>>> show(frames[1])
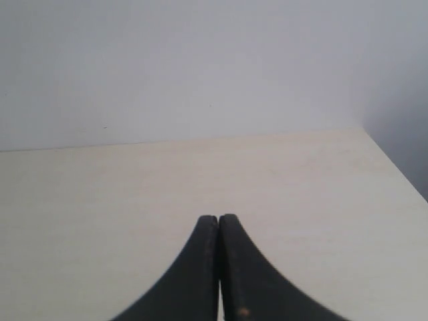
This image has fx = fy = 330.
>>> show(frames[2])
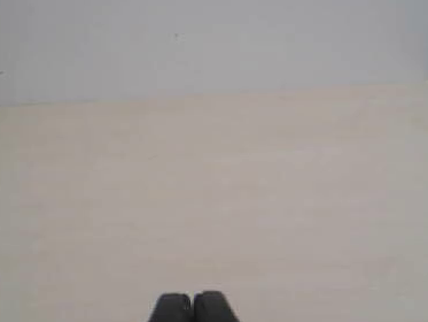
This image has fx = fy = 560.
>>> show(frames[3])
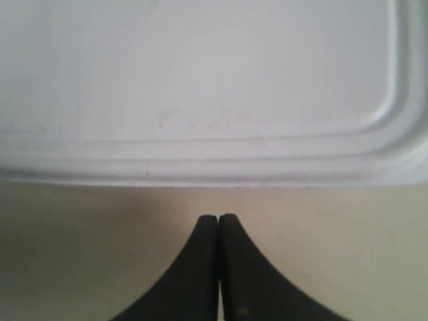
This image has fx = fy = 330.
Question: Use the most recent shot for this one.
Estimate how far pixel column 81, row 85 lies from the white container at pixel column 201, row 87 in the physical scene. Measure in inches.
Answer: 3.1 inches

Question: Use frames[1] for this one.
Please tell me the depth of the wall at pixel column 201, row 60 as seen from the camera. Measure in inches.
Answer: 22.7 inches

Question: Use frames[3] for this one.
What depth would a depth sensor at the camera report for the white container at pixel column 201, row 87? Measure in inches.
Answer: 7.0 inches

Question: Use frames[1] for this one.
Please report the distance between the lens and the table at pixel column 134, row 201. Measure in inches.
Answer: 21.6 inches

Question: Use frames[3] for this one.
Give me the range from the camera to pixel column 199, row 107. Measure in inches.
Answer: 6.9 inches

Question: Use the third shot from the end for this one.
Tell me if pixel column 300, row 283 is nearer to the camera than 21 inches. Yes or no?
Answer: yes

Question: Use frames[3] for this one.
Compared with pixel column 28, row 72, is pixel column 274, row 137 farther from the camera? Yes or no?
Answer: no

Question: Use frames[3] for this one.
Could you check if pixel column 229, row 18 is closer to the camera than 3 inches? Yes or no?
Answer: no

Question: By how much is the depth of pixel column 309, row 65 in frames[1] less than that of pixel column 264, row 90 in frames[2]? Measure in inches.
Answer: 4.7 inches

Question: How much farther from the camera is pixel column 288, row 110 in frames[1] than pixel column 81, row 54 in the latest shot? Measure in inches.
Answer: 17.7 inches

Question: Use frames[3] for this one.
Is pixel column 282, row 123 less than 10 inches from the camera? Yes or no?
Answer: yes

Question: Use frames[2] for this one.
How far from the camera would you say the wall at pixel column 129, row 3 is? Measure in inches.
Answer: 25.2 inches

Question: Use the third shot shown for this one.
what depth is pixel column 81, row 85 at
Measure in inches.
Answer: 8.0 inches

